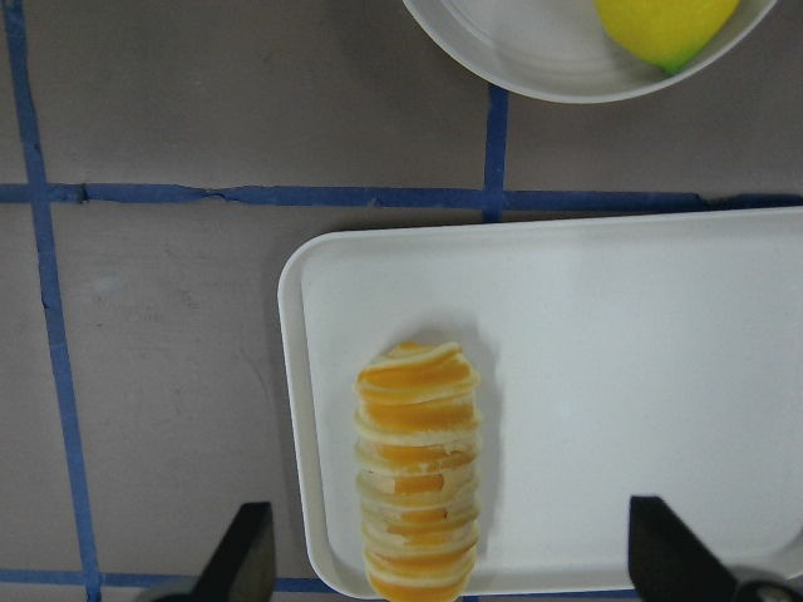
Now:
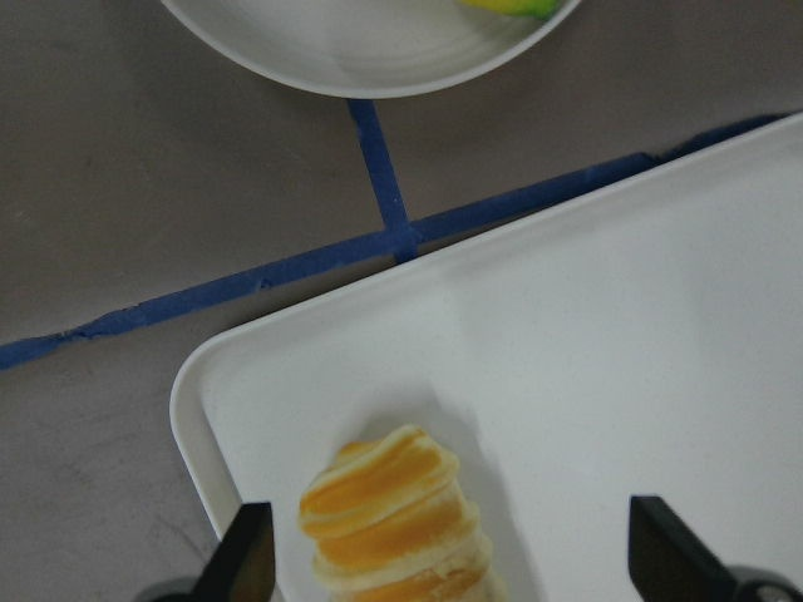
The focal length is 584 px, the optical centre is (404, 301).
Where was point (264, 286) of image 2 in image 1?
[376, 204]
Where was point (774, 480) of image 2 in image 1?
[693, 459]
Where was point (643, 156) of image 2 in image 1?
[696, 197]
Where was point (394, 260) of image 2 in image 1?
[482, 216]
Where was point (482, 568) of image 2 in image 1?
[474, 455]
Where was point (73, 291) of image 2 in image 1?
[224, 159]
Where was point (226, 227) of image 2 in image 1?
[361, 148]
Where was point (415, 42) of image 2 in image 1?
[560, 50]
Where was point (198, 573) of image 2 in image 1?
[259, 400]
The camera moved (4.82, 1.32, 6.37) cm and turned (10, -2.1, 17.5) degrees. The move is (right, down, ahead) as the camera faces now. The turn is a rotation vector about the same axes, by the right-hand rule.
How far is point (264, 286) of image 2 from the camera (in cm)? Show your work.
Match in image 1: (376, 204)
Lens distortion: small
Without the rotation = (376, 204) rotated by (-10, 2.1, -17.5) degrees = (385, 315)
Shift in x = 385 - 264 = 121 px
Pixels from centre = 385 - 404 = -19 px
Depth = (focal length × move right - pixels from centre × move ahead) / shift = (584 × 4.82 - (-19) × 6.37) / 121 = (2814.88 - (-121.03)) / 121 = 2935.91 / 121 = 24.3 cm
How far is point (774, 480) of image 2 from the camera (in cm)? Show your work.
Match in image 1: (693, 459)
Lens distortion: small
Without the rotation = (693, 459) rotated by (-10, 2.1, -17.5) degrees = (789, 470)
Shift in x = 789 - 774 = 15 px
Pixels from centre = 789 - 404 = 385 px
Depth = (focal length × move right - pixels from centre × move ahead) / shift = (584 × 4.82 - 385 × 6.37) / 15 = (2814.88 - 2452.45) / 15 = 362.43 / 15 = 24.2 cm
